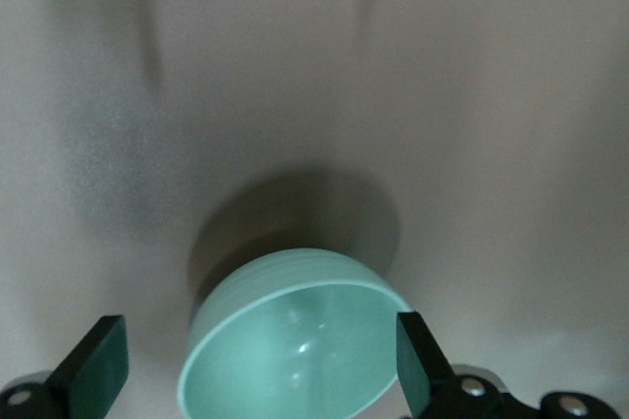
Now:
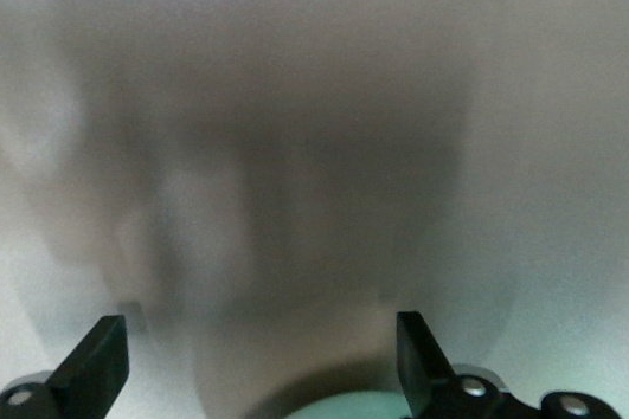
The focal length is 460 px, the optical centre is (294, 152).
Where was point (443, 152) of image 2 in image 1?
[353, 140]
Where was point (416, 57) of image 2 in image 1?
[341, 83]
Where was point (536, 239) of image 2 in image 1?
[407, 203]
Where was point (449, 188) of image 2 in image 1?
[356, 164]
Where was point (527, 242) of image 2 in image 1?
[402, 204]
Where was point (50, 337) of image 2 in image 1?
[93, 241]
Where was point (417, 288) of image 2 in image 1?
[333, 229]
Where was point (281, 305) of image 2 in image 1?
[246, 232]
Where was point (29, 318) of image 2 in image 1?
[83, 225]
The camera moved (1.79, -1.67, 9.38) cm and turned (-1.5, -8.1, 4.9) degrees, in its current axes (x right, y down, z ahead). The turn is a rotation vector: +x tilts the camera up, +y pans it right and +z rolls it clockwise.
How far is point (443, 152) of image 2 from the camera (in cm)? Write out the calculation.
In image 1: (353, 140)
Lens distortion: small
Corrected for the turn = (353, 140) rotated by (1.5, 8.1, -4.9) degrees = (419, 119)
Shift in y = 119 − 152 = -33 px
Pixels from centre = 119 − 152 = -33 px
Depth = (focal length × move down − pixels from centre × move ahead) ÷ shift = (460 × (-1.67) − (-33) × 9.38) ÷ (-33) = (-768.2 − (-309.54)) ÷ (-33) = -458.66 ÷ (-33) = 13.9 cm
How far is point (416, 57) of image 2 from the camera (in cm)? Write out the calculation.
In image 1: (341, 83)
Lens distortion: small
Corrected for the turn = (341, 83) rotated by (1.5, 8.1, -4.9) degrees = (402, 62)
Shift in x = 402 − 416 = -14 px
Pixels from centre = 402 − 294 = 108 px
Depth = (focal length × move right − pixels from centre × move ahead) ÷ shift = (460 × 1.79 − 108 × 9.38) ÷ (-14) = (823.4 − 1013.04) ÷ (-14) = -189.64 ÷ (-14) = 13.5 cm
